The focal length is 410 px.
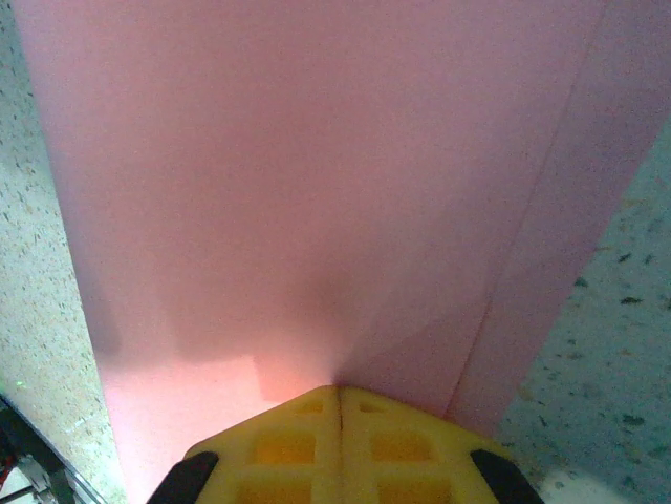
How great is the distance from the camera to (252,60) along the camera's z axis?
0.073 metres

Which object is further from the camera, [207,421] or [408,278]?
[207,421]

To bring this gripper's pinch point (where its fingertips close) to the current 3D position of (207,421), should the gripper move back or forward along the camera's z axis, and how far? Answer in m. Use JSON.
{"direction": "forward", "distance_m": 0.042}

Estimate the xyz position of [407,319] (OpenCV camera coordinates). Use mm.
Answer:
(13, 11, 75)

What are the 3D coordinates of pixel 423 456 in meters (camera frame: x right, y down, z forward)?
(0.015, 0.035, 0.071)

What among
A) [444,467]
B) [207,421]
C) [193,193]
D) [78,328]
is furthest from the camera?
[78,328]

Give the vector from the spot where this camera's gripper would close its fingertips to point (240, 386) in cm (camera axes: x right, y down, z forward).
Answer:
(-2.8, 0.2, 2.2)

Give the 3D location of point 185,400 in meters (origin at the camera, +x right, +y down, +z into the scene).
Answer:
(-0.052, 0.049, 0.139)

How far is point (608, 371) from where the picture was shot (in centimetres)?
5.8

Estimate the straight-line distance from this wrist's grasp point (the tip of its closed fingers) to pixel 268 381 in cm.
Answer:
2.3

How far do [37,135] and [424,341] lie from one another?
0.139m

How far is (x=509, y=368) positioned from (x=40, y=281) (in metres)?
0.198

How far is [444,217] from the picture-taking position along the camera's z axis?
0.064 metres

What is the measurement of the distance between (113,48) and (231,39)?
0.040 m

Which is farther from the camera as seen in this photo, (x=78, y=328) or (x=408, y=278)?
(x=78, y=328)

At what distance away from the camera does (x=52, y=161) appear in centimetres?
13.2

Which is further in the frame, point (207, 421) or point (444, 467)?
point (207, 421)

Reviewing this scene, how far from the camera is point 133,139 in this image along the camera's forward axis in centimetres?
10.3

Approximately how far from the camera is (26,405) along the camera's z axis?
29.7 cm

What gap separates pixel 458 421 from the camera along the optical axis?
0.076 m

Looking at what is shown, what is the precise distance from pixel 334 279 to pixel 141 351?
0.099m

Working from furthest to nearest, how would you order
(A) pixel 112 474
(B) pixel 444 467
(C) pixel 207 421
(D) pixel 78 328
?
(A) pixel 112 474
(D) pixel 78 328
(C) pixel 207 421
(B) pixel 444 467

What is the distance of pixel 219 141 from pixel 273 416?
56 millimetres

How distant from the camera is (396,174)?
0.214 feet

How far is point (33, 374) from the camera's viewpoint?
252mm

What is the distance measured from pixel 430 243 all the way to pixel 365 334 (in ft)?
0.082

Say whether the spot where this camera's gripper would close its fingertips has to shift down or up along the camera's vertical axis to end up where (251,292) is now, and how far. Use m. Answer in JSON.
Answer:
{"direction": "up", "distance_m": 0.026}
